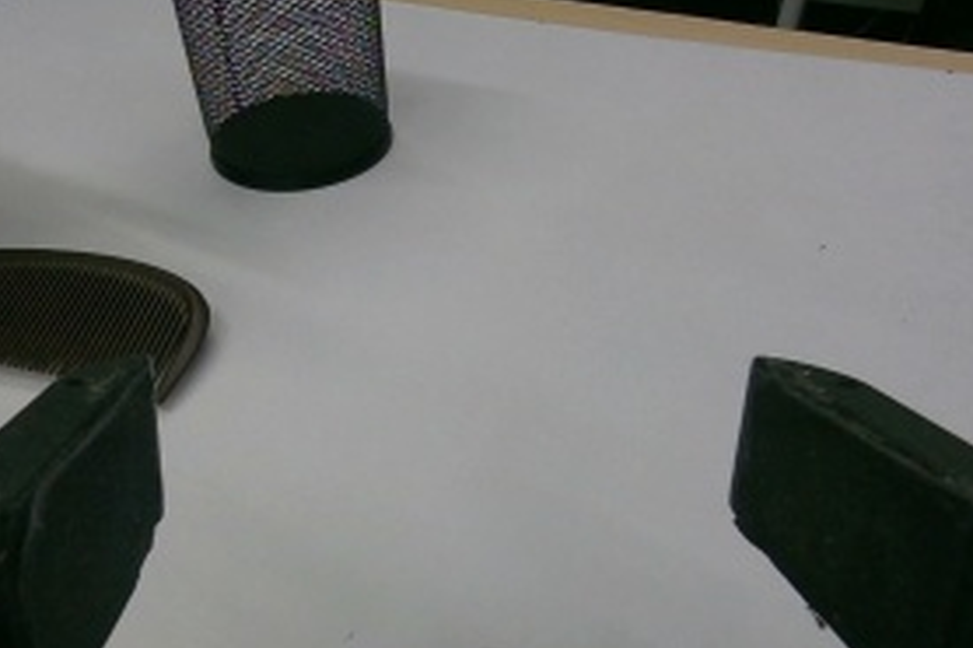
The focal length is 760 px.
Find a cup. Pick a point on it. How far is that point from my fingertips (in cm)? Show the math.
Where the fingertips would meet: pixel (440, 393), depth ~ 11.2 cm
Cup: pixel (285, 50), depth ~ 28.1 cm
Ahead = object depth - fingertip depth = 28.1 - 11.2 = 16.9 cm
Right of the fingertips ~ -4.4 cm
Down from the fingertips ~ -11.7 cm
Straight-line distance = sqrt(ahead**2 + right**2 + down**2) = sqrt(16.9**2 + (-4.4)**2 + (-11.7)**2) = 21.0 cm
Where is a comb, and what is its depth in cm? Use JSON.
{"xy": [61, 306], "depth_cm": 26.1}
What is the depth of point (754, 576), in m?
0.176
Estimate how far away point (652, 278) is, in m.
0.258
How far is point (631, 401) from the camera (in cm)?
21.9
